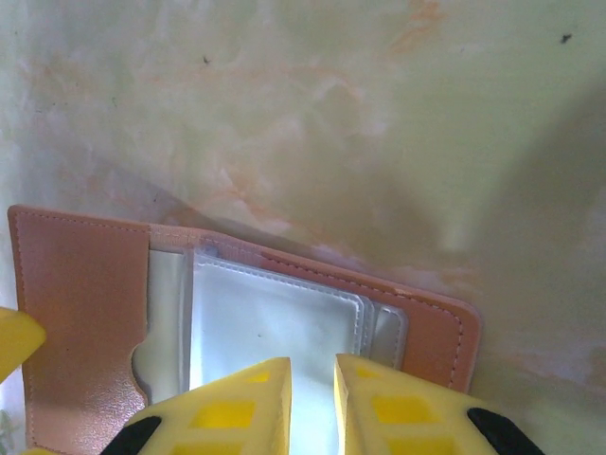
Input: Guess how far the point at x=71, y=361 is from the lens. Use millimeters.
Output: 142 mm
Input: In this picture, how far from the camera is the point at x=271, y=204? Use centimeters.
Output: 10.6 cm
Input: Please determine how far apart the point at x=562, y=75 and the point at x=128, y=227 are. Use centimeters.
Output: 12.2 cm
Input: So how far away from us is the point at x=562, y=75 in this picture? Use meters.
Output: 0.065 m
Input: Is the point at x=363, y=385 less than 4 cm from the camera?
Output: No
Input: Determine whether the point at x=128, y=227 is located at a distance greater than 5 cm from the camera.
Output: Yes
